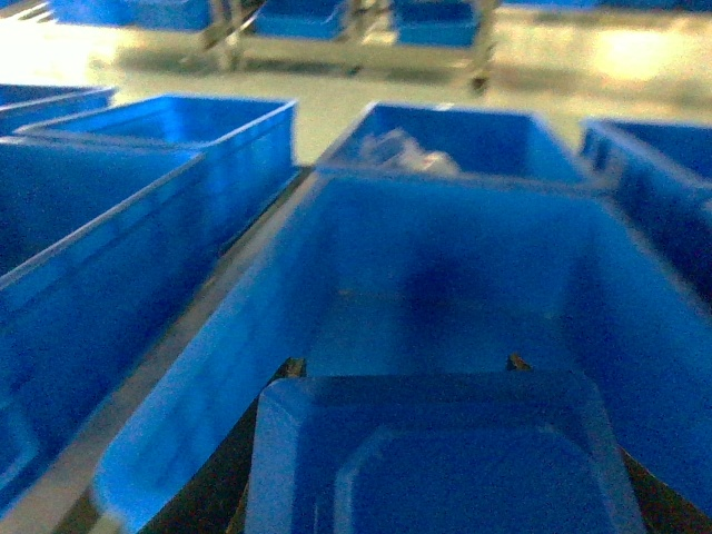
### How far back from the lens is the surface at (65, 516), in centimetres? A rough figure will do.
32 cm.

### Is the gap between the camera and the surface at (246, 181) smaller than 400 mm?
No.

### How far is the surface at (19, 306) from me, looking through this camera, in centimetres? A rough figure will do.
32 cm.

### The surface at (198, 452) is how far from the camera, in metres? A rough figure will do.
0.25 m.

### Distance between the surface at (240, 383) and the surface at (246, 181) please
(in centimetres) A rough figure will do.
52 cm.

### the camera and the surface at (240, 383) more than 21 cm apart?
Yes.

